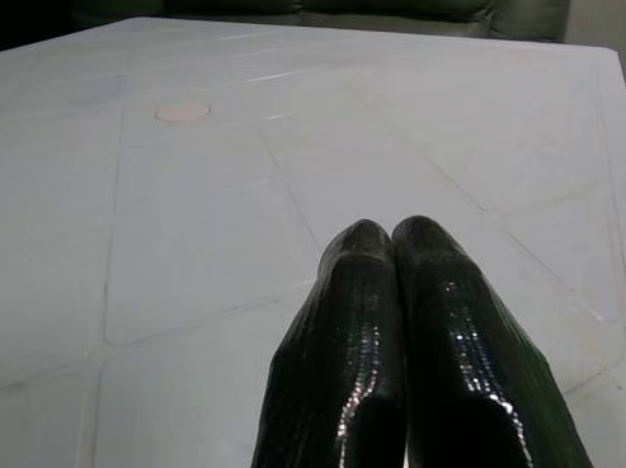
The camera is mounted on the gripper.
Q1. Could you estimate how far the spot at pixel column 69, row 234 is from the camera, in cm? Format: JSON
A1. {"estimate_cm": 30}

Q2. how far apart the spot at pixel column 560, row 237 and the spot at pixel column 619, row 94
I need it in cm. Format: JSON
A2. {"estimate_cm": 30}

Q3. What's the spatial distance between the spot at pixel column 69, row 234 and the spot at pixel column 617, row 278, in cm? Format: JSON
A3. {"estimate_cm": 29}

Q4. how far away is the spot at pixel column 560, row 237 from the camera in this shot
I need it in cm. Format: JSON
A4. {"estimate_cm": 28}

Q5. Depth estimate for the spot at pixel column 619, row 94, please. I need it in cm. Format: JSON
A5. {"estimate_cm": 48}

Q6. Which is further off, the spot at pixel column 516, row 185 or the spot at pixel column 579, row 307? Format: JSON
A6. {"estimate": "spot at pixel column 516, row 185"}

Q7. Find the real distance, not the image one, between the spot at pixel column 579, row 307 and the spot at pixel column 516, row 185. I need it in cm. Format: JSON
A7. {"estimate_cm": 12}

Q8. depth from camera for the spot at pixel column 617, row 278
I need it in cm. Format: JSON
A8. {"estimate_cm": 25}

